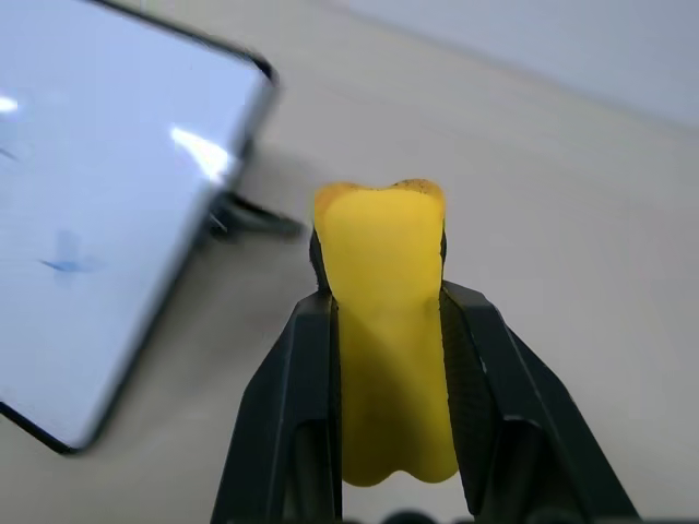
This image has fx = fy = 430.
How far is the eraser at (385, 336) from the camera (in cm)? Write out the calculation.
Real size ≈ 6.0 cm
Opposite edges: (378, 189), (392, 473)
Size in the image = √((392 - 378)² + (473 - 189)²) = 284 px
Depth = focal length · real size / size in the image = 430 · 6.0 / 284 = 9.1 cm
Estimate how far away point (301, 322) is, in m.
0.08
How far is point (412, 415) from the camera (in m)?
0.09
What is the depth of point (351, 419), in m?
0.09
